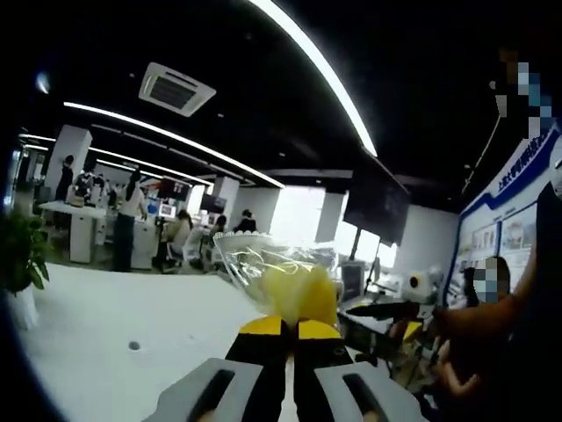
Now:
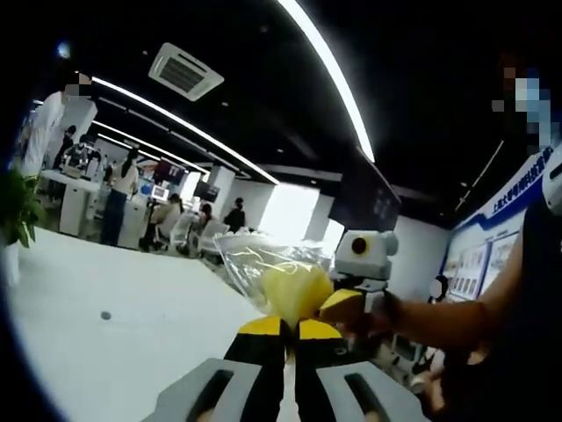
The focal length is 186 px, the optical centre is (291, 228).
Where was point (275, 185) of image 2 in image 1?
[280, 188]
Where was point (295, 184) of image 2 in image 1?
[300, 185]
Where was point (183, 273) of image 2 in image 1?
[203, 291]
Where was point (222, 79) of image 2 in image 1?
[214, 92]
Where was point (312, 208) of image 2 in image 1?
[319, 208]
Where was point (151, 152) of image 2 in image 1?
[152, 171]
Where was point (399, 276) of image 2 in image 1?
[413, 265]
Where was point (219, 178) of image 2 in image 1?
[224, 188]
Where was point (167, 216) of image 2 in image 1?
[177, 233]
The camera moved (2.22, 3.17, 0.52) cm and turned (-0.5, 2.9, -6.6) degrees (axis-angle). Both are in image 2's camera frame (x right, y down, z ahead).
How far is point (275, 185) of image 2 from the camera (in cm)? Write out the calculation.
Same point in image 1: (280, 188)
Lens distortion: small
Without the rotation = (280, 188) rotated by (0.5, -2.9, 6.6) degrees = (275, 185)
Disparity in x = 275 - 275 = 0 px, too small to triangulate
Depth by eye ≈ 555.1 cm
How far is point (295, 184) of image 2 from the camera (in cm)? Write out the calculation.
Same point in image 1: (300, 185)
Lens distortion: small
Without the rotation = (300, 185) rotated by (0.5, -2.9, 6.6) degrees = (296, 184)
Disparity in x = 296 - 295 = 1 px, too small to triangulate
Depth by eye ≈ 531.5 cm
